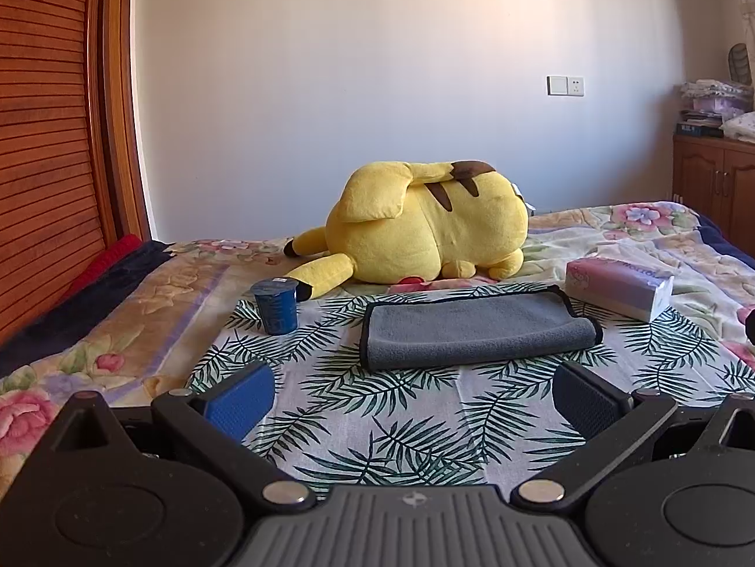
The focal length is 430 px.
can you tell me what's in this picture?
a robot gripper faces a bed with a floral cover, where a big yellow plush toy, a grey cloth, a blue cup and a pink and white pack sit on and around a leaf-print cloth.
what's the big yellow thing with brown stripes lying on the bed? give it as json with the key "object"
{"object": "plush toy"}
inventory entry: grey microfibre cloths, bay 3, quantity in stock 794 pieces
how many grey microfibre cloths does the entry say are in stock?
794 pieces
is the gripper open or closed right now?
it's open.
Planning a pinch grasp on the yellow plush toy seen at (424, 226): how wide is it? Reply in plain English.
Approximately 21.6 cm.
